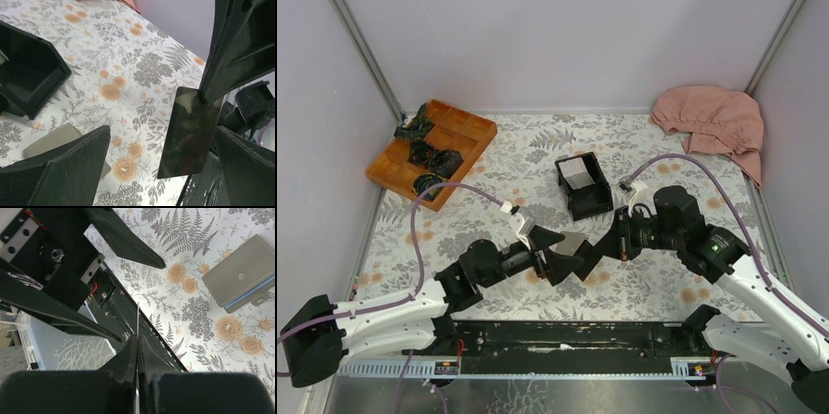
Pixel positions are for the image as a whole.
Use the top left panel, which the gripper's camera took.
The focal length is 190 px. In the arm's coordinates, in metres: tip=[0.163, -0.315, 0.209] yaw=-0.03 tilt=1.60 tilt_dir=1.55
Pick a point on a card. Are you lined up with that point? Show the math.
Card: at (190, 133)
Where the gripper would land if lowered vertically: (111, 194)
Error right in the picture ≈ 0.029 m
Error up in the picture ≈ 0.005 m
Picture right, in the arm's axes = (cos(yaw), sin(yaw)) = (cos(-0.03), sin(-0.03)) = (1.000, -0.030)
Picture up, in the arm's axes = (-sin(yaw), cos(yaw)) = (0.030, 1.000)
Move = error right · picture right + error up · picture up = 0.029 · (1.000, -0.030) + 0.005 · (0.030, 1.000) = (0.029, 0.004) m
Target = tip + move = (0.163, -0.315) + (0.029, 0.004) = (0.192, -0.311) m
Length of the move = √(0.029² + 0.004²) = 0.029 m
Lined up (within 0.02 m)? 0.029 ≥ 0.02, so no
